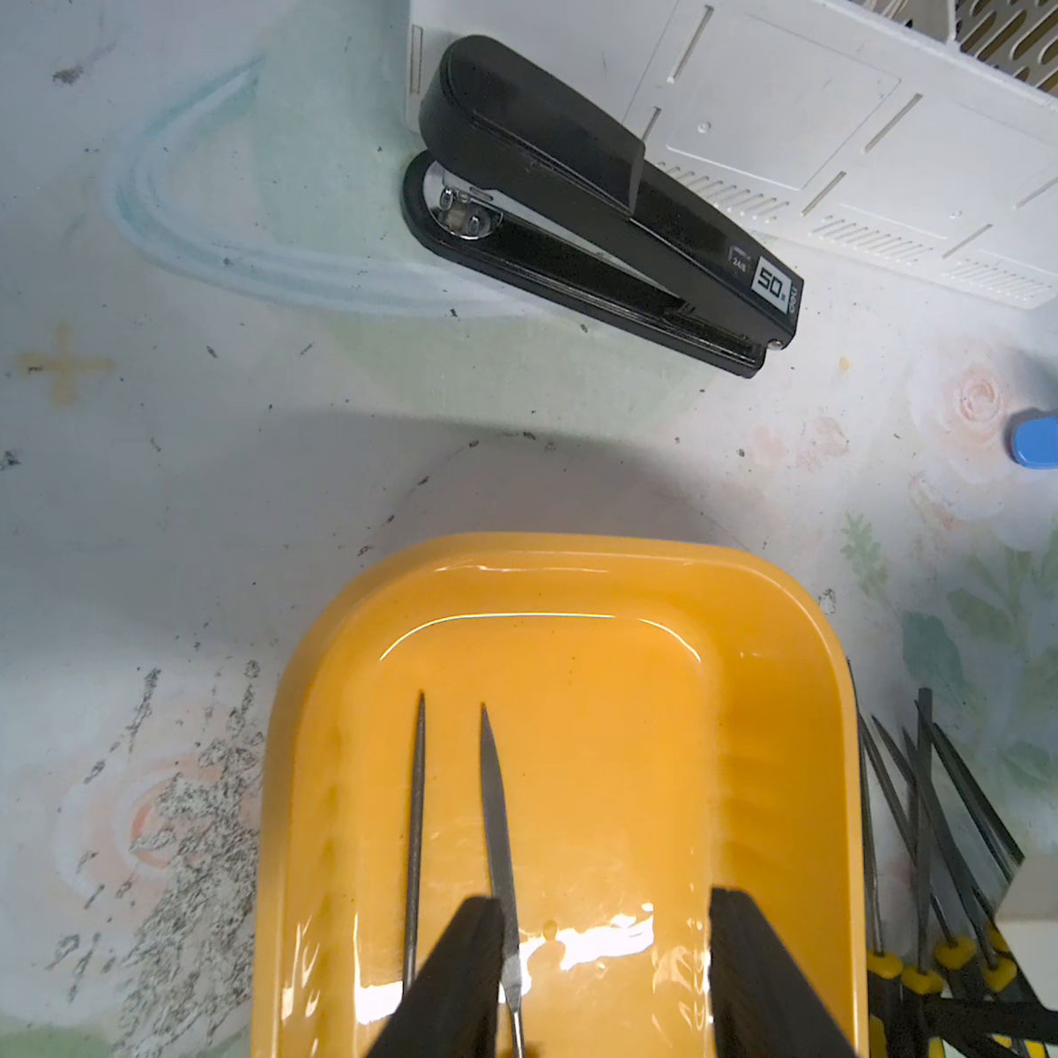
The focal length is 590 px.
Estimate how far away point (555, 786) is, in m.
0.216
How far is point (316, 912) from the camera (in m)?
0.178
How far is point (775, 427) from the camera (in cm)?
26.4
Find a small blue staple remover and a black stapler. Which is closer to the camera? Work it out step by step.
Small blue staple remover: pixel (1049, 443), depth ~ 30.7 cm
Black stapler: pixel (532, 192), depth ~ 18.3 cm
Depths: 18.3 < 30.7
Answer: black stapler
